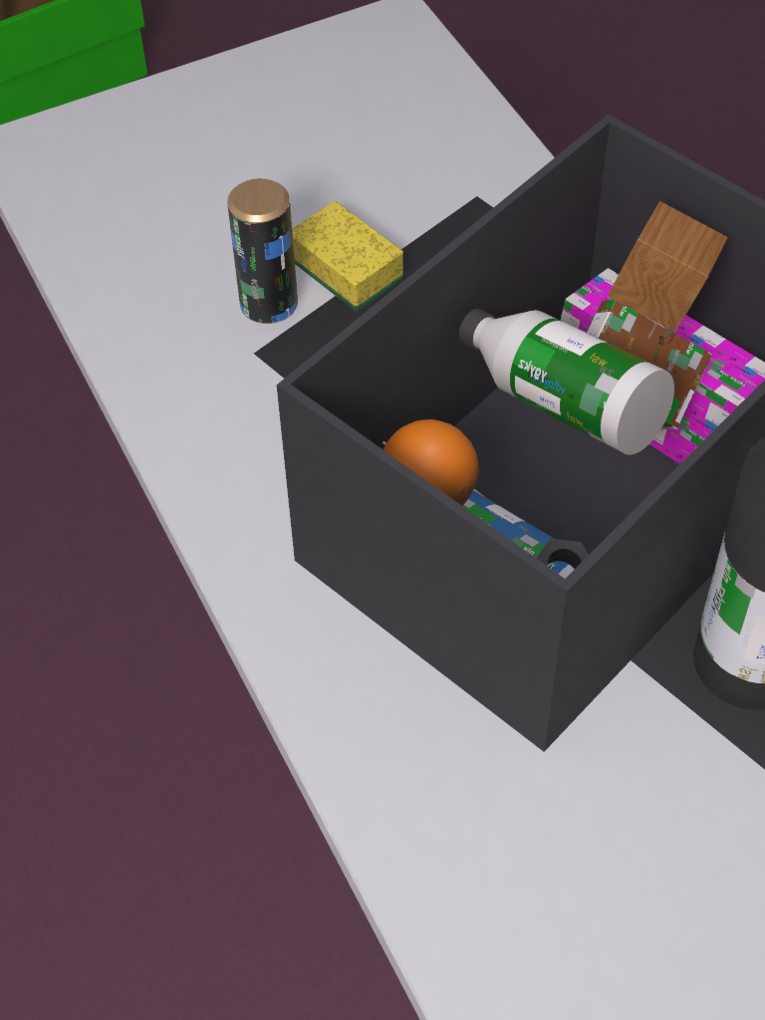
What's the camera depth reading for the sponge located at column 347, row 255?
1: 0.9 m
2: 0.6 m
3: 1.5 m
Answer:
3
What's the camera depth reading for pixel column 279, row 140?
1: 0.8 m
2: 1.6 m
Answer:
2
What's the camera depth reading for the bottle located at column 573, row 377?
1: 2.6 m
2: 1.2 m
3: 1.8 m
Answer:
2
